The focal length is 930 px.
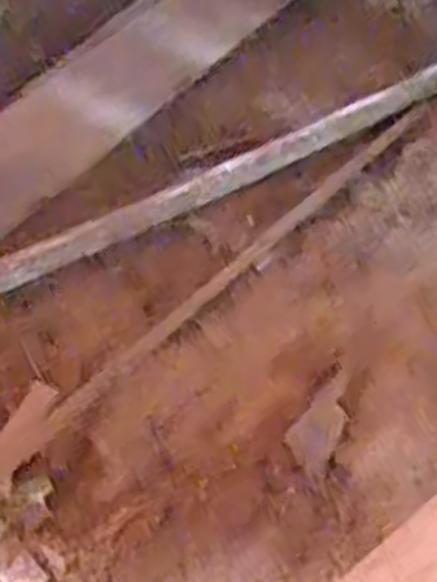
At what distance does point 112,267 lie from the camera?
0.82 metres

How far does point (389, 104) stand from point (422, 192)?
11.8 cm

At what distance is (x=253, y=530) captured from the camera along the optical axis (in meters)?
0.67

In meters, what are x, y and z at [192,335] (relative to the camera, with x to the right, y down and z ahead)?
(-0.022, 0.037, 0.776)

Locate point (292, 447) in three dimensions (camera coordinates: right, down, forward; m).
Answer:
(0.056, 0.120, 0.713)

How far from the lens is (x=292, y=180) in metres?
0.91

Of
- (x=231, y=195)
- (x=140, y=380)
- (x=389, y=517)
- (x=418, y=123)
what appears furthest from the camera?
(x=418, y=123)

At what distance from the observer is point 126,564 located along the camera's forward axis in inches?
25.51

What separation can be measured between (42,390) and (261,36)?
55.2cm

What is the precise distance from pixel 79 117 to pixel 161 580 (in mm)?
465

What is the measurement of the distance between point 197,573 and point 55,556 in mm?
101

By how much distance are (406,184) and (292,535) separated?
1.331 feet

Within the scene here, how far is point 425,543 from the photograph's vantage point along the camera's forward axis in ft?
2.15

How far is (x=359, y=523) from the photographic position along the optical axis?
2.197 ft

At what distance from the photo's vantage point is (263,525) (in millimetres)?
669

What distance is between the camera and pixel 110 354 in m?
0.76

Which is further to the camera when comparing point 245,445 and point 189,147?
point 189,147

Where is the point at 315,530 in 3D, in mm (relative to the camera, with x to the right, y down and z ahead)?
(69, 172, 667)

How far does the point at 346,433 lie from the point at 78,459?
0.21m

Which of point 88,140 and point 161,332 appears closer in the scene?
point 161,332

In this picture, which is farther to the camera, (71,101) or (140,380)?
(71,101)

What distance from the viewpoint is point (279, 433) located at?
28.38 inches

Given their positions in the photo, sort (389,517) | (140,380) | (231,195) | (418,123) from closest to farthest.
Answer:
1. (389,517)
2. (140,380)
3. (231,195)
4. (418,123)
